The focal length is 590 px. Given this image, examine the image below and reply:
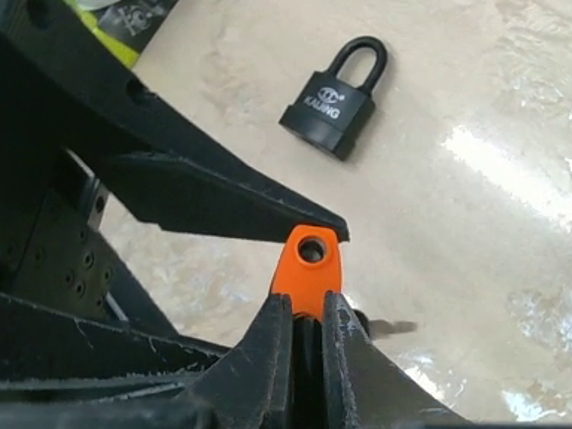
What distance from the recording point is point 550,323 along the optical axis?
32.2 centimetres

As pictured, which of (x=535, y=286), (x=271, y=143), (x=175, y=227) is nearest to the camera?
(x=175, y=227)

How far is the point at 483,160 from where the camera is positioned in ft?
1.200

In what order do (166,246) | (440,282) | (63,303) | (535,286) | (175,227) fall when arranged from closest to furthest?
1. (63,303)
2. (175,227)
3. (535,286)
4. (440,282)
5. (166,246)

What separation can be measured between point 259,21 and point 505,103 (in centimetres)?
22.8

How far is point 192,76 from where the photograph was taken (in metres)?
0.528

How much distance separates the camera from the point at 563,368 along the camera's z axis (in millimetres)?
313

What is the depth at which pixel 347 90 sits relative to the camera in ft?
1.329

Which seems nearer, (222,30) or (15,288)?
(15,288)

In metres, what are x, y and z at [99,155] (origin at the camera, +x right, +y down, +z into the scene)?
(-0.053, -0.016, 0.169)

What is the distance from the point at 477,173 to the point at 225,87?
0.235 meters

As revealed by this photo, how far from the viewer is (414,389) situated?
0.082 m

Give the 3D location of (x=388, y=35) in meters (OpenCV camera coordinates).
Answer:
(0.074, -0.130, 0.427)

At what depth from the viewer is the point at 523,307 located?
13.06 inches

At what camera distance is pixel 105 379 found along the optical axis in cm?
13.7

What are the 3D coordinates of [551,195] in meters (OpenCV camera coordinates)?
(0.157, -0.011, 0.338)

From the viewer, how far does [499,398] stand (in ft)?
1.072

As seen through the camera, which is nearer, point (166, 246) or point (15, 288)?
point (15, 288)

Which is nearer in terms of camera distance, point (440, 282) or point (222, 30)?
point (440, 282)

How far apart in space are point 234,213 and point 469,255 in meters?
0.216

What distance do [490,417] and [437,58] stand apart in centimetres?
39.8

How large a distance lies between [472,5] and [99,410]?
416 millimetres

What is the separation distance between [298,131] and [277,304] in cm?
29.7
